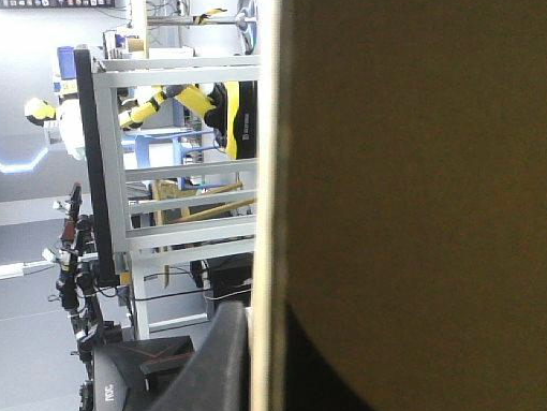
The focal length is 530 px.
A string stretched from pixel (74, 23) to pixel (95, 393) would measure 3.628 metres.
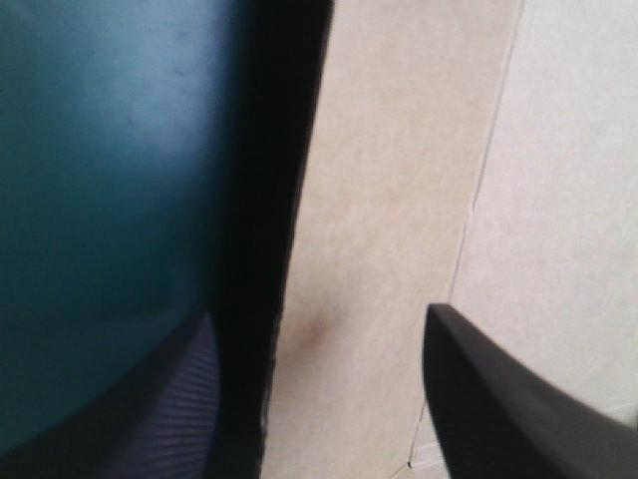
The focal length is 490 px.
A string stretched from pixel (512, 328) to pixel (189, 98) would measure 0.170 metres.
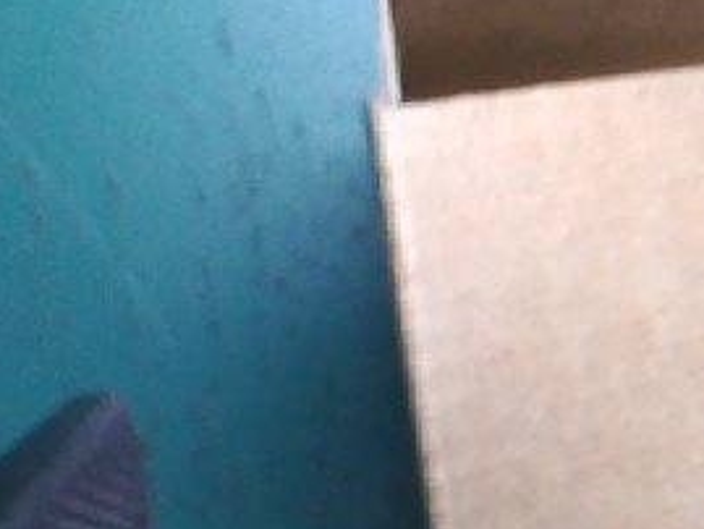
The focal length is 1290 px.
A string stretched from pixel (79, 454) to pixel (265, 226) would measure 0.168 metres.
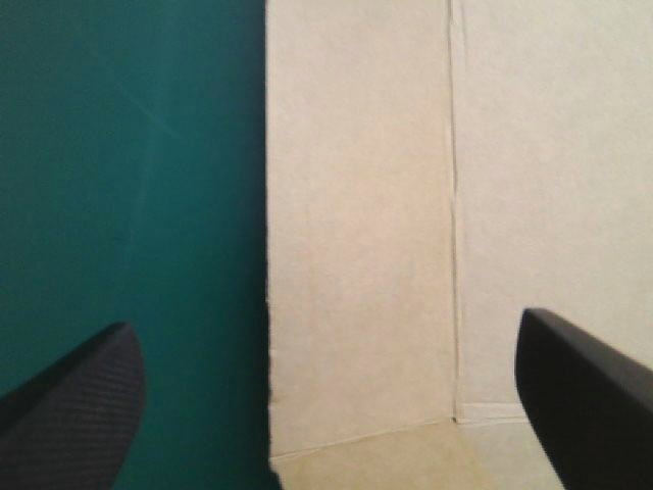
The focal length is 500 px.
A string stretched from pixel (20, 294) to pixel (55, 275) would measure 0.020 metres.
